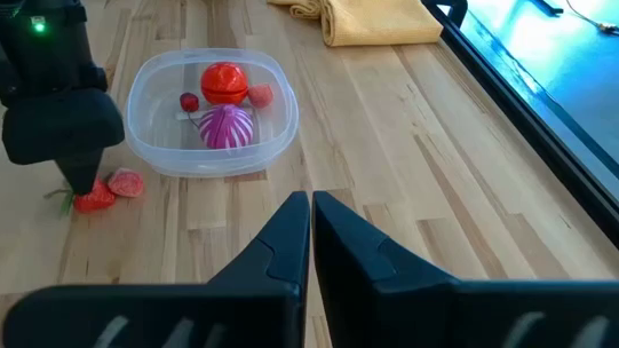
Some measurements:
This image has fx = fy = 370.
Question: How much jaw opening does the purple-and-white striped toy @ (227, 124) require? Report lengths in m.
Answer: Looks like 0.056 m.

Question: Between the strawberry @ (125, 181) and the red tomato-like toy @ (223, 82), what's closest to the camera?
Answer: Closer: the strawberry

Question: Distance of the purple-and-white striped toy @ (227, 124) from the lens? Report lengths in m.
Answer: The purple-and-white striped toy @ (227, 124) sits about 0.386 m away.

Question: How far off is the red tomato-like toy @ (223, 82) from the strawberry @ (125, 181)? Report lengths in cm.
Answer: About 15.1 cm.

